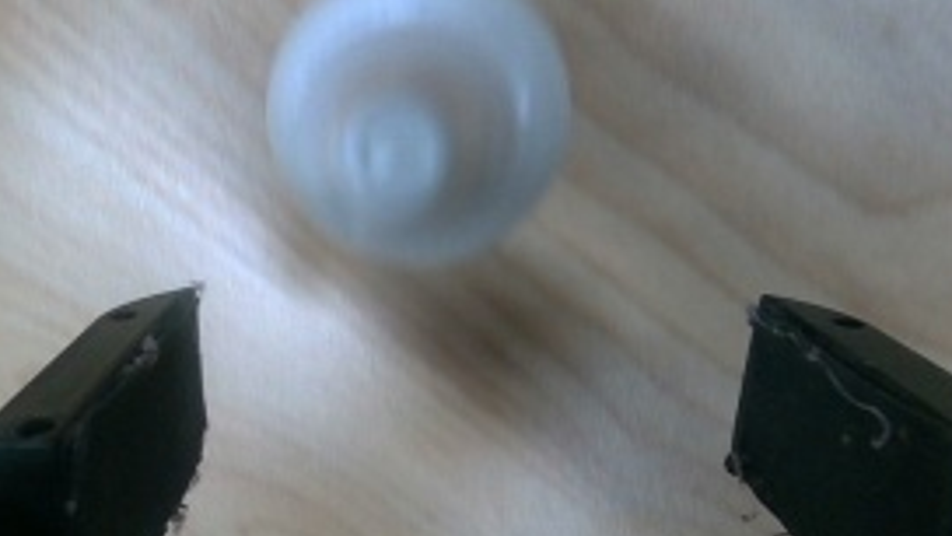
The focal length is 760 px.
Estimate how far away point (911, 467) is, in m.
0.071
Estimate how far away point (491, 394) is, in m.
0.139
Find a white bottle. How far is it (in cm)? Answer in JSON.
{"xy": [418, 99], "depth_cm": 12.4}
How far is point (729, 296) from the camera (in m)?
0.130
